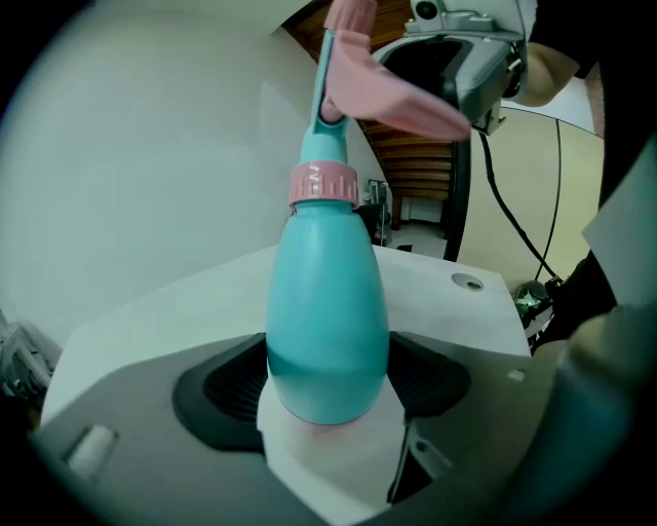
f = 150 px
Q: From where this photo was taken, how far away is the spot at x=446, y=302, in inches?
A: 7.8 inches
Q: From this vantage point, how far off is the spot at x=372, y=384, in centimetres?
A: 6.2 centimetres
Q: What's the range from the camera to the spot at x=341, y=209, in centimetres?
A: 6.1 centimetres
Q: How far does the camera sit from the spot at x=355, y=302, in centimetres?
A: 5.7 centimetres
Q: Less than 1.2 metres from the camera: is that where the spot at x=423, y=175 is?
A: No
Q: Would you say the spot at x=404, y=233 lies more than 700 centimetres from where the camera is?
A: No
